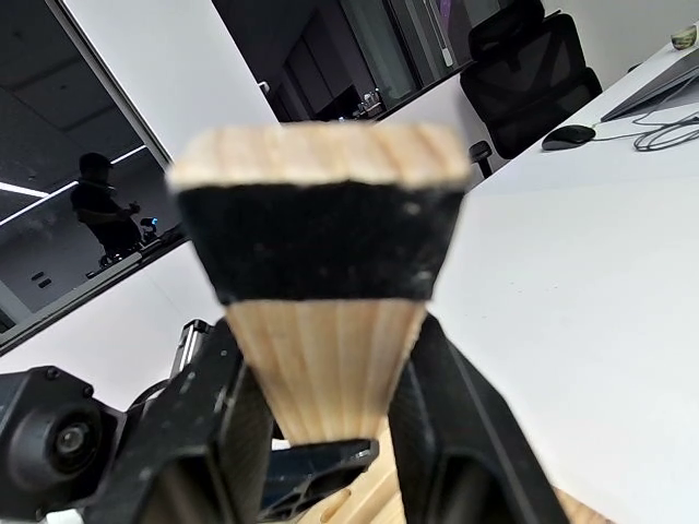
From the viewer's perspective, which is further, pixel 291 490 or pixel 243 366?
pixel 291 490

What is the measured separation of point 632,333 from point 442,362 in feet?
1.032

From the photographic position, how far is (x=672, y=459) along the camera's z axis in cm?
19.8

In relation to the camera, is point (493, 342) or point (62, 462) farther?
point (493, 342)

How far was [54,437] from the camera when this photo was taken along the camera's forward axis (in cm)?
12.4

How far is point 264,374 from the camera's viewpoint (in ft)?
0.218

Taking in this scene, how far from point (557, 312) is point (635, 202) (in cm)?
21.8

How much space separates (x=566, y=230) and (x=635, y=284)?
0.487ft

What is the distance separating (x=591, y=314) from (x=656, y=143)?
1.318 feet

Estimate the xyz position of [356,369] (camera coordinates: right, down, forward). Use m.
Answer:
(0.003, 0.018, 0.066)

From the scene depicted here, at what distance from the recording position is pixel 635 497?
193 millimetres

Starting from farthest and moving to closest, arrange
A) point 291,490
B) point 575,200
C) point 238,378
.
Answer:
point 575,200
point 291,490
point 238,378

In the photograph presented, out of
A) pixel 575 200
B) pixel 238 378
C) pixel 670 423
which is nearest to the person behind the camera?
pixel 238 378

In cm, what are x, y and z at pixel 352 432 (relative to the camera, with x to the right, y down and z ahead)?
(0.3, 4.1, 9.0)

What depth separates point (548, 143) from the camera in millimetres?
716

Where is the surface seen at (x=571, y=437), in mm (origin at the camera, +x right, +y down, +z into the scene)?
(165, 112, 238)

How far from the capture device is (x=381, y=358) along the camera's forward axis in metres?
0.064

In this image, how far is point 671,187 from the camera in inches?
16.04

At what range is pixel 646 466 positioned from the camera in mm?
202

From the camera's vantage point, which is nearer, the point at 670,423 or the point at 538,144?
the point at 670,423

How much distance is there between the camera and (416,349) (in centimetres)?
6.5

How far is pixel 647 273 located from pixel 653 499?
22.2 centimetres

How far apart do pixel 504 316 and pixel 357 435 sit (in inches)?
13.21
